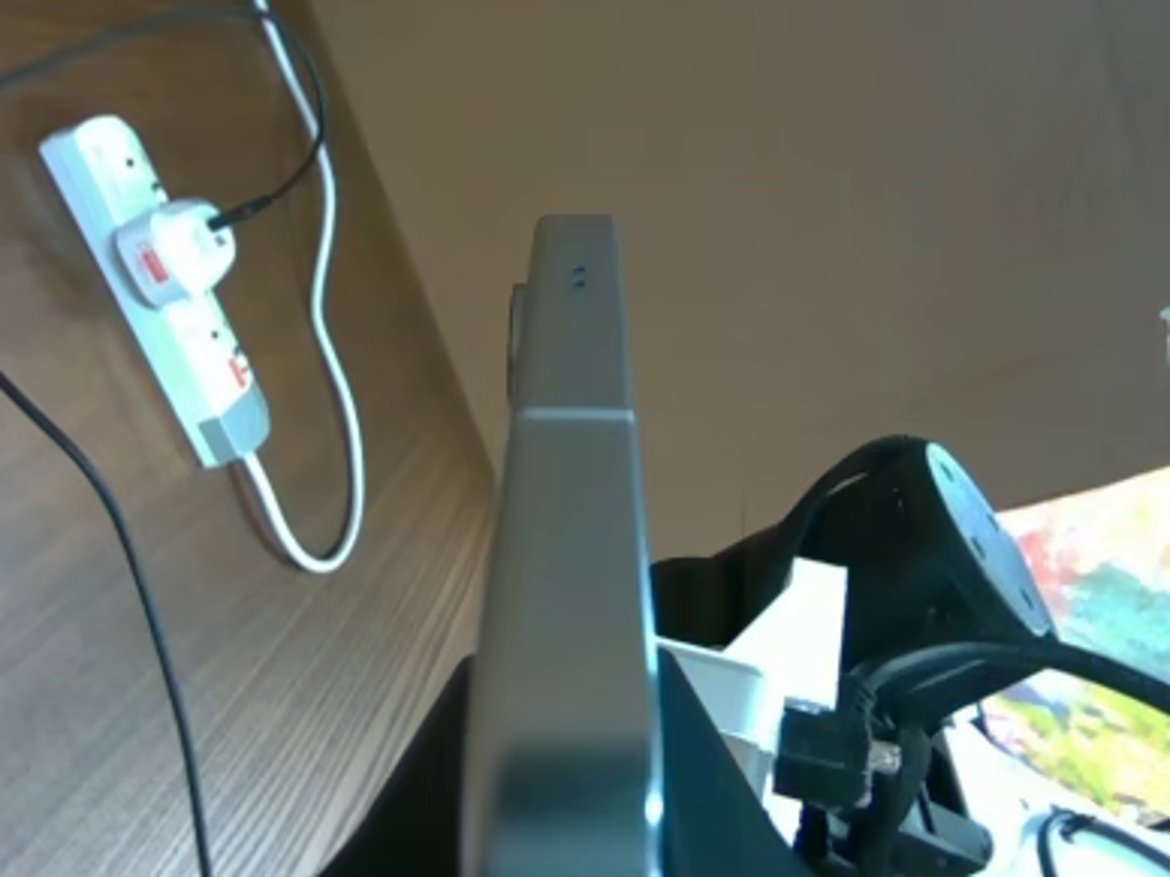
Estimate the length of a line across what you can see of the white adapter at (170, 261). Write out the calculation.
True span ≈ 20.2 cm
Edges: (98, 119), (262, 441)
Span in pixels = √((262 − 98)² + (441 − 119)²) = 361 px
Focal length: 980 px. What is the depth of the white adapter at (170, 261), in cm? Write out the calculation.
Depth = focal length × true span ÷ span in pixels = 980 × 20.2 ÷ 361 = 54.8 cm
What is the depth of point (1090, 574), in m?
2.25
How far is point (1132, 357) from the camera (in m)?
0.89
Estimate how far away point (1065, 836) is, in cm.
32.6
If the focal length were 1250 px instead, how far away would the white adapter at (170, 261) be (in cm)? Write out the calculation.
Depth = focal length × true span ÷ span in pixels = 1250 × 20.2 ÷ 361 = 69.9 cm
